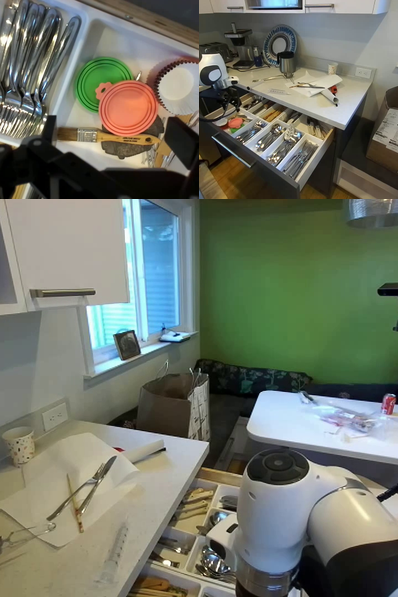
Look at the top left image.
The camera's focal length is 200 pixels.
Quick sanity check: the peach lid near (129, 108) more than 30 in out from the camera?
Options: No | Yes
No
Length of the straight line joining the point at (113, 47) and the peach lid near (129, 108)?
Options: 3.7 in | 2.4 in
3.7 in
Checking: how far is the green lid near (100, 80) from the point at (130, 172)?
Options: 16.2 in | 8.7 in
8.7 in
